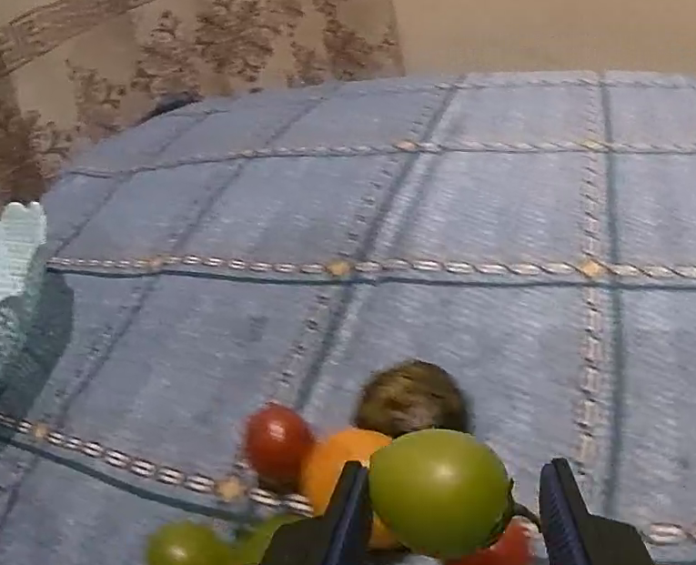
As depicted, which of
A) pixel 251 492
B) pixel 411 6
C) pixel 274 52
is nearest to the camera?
pixel 251 492

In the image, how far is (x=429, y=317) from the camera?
9.75 inches

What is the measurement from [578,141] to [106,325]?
12.39 inches

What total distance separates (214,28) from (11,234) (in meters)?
0.480

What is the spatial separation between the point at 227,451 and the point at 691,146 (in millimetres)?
318

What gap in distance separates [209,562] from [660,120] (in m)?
0.376

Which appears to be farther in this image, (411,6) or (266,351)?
(411,6)

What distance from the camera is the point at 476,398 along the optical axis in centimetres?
20.7

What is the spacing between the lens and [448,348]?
0.757ft

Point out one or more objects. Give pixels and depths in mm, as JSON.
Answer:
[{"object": "green round fruit", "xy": [439, 489], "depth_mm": 101}, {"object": "red fruit", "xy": [277, 439], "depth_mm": 191}]

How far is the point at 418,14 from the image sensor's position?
1.059 m

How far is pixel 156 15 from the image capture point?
0.625 meters

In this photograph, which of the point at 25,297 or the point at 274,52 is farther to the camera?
the point at 274,52

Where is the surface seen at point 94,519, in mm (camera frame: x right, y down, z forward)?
(-114, 97, 209)

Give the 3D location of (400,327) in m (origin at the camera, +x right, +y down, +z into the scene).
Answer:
(0.023, 0.020, 0.248)

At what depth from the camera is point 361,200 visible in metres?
0.336

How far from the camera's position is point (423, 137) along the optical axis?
385 millimetres

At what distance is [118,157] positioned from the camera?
20.30 inches
